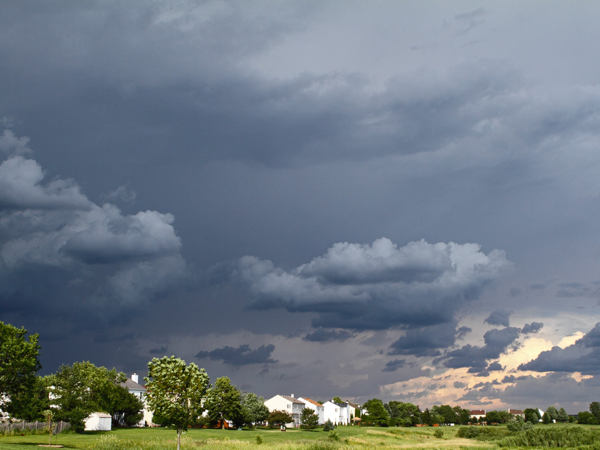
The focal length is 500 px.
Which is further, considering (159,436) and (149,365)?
(159,436)

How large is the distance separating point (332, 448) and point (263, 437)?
2392cm

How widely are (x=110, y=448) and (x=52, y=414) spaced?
16.8 meters

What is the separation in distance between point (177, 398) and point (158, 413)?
2.23 meters

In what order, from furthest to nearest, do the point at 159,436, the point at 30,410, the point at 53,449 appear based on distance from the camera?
the point at 159,436
the point at 30,410
the point at 53,449

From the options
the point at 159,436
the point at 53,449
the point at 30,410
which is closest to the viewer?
the point at 53,449

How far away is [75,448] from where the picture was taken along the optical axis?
167 ft

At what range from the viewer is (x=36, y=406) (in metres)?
56.8

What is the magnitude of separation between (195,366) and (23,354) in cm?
2036

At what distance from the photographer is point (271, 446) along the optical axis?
60.1m

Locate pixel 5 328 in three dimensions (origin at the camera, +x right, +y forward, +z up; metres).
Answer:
(-31.94, 54.24, -11.24)

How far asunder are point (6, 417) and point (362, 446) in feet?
147

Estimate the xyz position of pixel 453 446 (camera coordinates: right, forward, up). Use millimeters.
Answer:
(23322, 75210, -33813)

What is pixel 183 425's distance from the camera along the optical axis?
1899 inches

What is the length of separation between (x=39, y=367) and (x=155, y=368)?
17040 millimetres

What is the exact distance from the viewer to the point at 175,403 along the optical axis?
47.3 meters

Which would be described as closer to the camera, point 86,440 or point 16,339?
point 16,339

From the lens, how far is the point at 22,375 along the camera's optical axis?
179ft

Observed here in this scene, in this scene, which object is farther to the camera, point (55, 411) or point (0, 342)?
point (55, 411)

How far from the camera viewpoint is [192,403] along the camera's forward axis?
48.2 metres

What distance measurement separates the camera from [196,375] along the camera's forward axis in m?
48.3

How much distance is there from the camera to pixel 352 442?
79022 millimetres

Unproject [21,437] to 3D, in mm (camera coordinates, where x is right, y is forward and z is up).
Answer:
(-36109, 64702, -27560)
